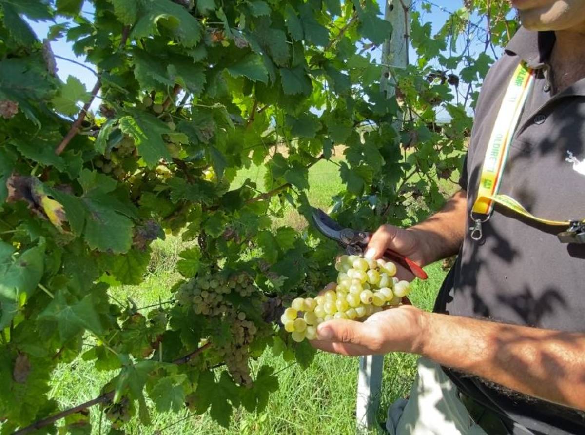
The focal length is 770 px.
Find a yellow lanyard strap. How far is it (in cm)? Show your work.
Location: (502, 139)
Endpoints: (478, 213), (524, 64)
Size in pixels = sqrt((524 - 478)^2 + (213 - 64)^2) = 156 px
Actual size ≈ 21.9 cm
Distance from the camera = focal length * actual size / size in pixels = 770 * 21.9 / 156 = 108.1 cm
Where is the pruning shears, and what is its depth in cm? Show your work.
Location: (359, 241)
Endpoints: (312, 216), (427, 275)
Size in pixels = sqrt((427 - 312)^2 + (275 - 216)^2) = 129 px
Actual size ≈ 19.1 cm
Distance from the camera = focal length * actual size / size in pixels = 770 * 19.1 / 129 = 114.0 cm
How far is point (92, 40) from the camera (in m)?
0.941
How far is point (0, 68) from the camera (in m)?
0.843
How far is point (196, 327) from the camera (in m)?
1.120
